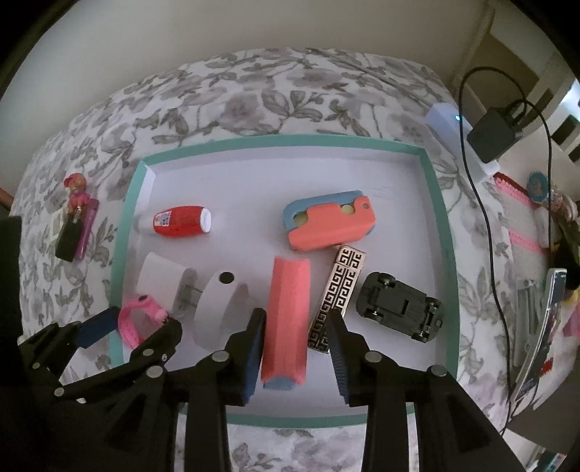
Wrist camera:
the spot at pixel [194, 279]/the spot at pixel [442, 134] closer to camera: spot at pixel [194, 279]
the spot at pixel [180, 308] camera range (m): 0.16
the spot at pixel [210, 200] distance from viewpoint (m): 0.19
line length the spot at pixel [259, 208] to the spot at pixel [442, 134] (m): 0.25
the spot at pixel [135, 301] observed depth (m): 0.13
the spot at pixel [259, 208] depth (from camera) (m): 0.19
